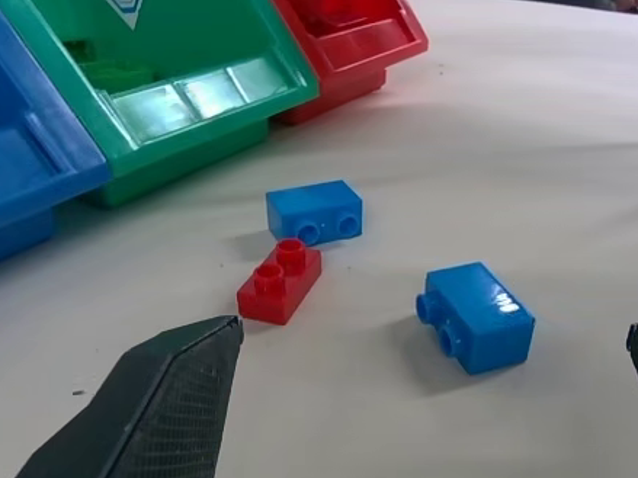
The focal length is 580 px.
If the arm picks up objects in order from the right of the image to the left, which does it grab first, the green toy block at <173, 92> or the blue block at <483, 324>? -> the blue block
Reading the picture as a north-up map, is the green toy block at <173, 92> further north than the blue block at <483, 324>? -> yes
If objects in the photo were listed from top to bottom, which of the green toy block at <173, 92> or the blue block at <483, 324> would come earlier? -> the green toy block
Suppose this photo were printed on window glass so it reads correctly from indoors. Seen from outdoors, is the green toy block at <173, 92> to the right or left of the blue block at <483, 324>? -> right
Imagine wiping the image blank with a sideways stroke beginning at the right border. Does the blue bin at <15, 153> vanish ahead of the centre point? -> no
